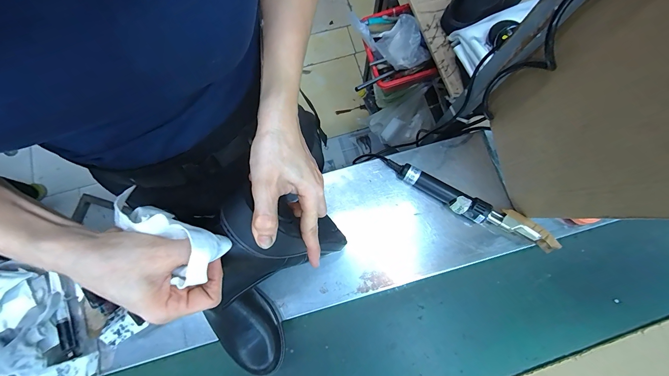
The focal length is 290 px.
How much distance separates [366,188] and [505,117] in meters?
0.27

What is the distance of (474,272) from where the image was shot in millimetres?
535

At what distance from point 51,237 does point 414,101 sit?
0.90 meters

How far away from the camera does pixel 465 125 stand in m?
0.60

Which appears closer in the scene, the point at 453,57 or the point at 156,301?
the point at 156,301

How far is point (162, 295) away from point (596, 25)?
51.7 cm

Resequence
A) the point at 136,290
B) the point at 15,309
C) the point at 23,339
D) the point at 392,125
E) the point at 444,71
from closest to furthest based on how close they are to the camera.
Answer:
1. the point at 136,290
2. the point at 23,339
3. the point at 15,309
4. the point at 444,71
5. the point at 392,125

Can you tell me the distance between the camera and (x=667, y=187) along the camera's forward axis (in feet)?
0.93

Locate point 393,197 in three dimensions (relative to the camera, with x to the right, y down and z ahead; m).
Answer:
(0.109, 0.018, 0.532)

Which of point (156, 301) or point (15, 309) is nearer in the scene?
point (156, 301)

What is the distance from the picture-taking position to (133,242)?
0.22 meters

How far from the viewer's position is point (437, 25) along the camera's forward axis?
2.222ft

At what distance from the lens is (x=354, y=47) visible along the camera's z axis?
4.964 ft

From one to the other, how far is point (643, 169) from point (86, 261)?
1.746 ft

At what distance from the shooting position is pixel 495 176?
0.54 m

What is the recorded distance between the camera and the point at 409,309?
51.8 cm

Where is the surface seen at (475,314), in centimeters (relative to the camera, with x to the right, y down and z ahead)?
(25.5, 23.0, 51.7)

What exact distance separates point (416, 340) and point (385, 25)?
73.3 cm

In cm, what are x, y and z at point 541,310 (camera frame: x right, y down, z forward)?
(37.8, 22.4, 52.2)

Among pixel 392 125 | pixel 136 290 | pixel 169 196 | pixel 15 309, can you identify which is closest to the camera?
pixel 136 290

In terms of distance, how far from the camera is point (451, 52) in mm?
668

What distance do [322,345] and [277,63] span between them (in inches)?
18.23

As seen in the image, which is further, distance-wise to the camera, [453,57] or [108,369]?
[453,57]
